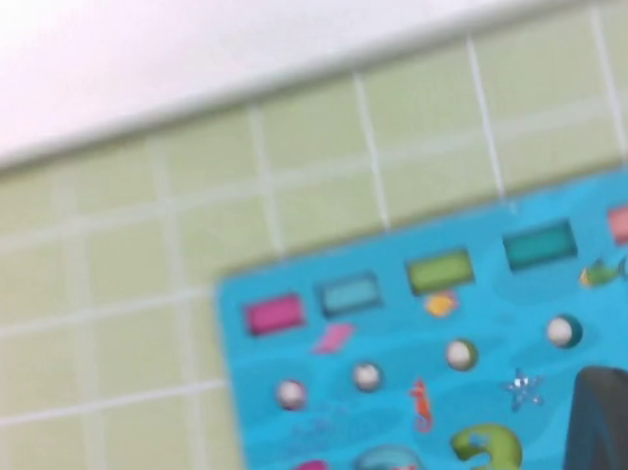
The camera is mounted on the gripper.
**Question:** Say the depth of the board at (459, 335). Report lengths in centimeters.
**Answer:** 31.6 centimeters

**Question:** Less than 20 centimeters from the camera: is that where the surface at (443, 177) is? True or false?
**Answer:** false

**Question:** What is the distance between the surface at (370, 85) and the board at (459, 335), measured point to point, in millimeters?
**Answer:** 123 millimeters

